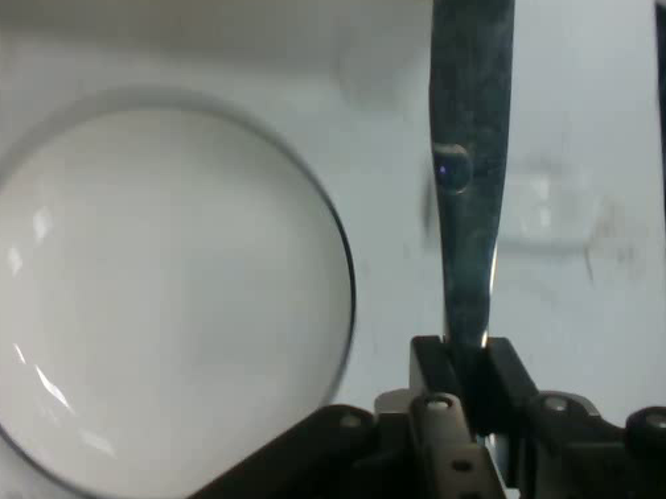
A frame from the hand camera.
The camera is separated from the blade at (x=471, y=119) by 16 cm.
The estimated depth of the surface at (x=131, y=203) from the camera is 38 cm.
Measured from the camera, the surface at (x=216, y=98) is 39 cm away.
The distance between the lens and the surface at (x=107, y=368) is 38 cm.
The camera is separated from the surface at (x=218, y=23) by 39 cm.
